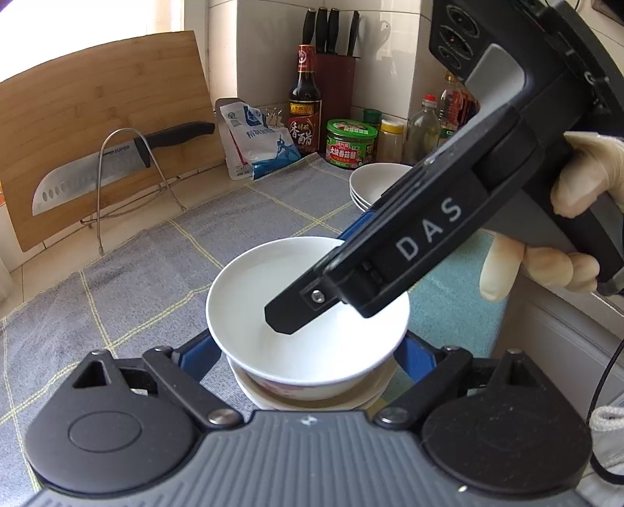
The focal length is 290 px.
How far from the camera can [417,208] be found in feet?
0.22

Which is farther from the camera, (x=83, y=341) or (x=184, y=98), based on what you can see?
(x=184, y=98)

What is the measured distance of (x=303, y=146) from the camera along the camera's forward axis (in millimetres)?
565

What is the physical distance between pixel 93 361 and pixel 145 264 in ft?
0.90

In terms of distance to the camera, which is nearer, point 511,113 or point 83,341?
point 511,113

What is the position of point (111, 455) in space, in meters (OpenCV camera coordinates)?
(-0.041, 0.040, 0.039)

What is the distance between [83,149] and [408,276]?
418mm

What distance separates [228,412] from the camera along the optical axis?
63 mm

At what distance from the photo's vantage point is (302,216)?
0.41 metres

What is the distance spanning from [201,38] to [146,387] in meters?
0.65

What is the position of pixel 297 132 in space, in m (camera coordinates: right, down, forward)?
(-0.022, -0.256, 0.547)

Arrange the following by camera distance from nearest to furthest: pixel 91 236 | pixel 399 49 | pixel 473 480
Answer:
pixel 473 480, pixel 91 236, pixel 399 49

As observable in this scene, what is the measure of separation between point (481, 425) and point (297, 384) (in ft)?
0.24

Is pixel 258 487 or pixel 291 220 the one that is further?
pixel 291 220

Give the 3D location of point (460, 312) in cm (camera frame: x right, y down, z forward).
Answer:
(16.6, 5.7, 28.5)

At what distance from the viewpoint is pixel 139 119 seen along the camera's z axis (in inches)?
13.18

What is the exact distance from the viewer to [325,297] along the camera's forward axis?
0.350ft

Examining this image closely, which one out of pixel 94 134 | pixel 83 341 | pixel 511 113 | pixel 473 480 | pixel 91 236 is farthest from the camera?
pixel 91 236

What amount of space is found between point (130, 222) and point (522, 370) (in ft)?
1.56

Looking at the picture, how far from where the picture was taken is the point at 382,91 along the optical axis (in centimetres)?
55.9

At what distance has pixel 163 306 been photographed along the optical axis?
273 mm

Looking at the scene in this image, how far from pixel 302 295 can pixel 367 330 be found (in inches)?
2.40

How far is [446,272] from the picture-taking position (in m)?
0.34
